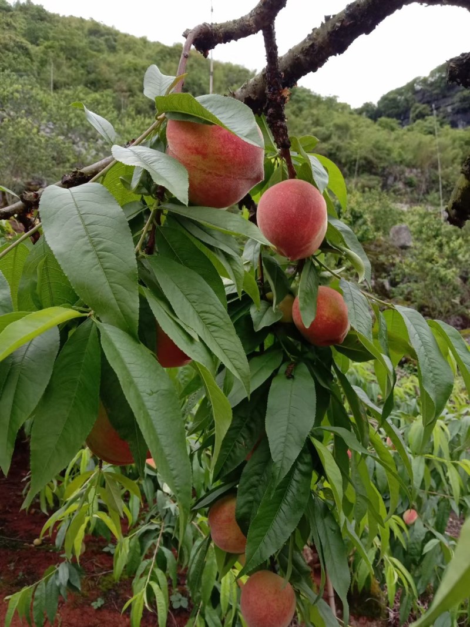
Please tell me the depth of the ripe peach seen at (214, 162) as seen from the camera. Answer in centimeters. 50.9 cm.
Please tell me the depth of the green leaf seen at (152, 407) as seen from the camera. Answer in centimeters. 38.6 cm.
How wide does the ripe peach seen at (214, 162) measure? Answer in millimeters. 78 mm.
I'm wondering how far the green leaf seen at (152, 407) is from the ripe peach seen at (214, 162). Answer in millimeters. 215 mm.
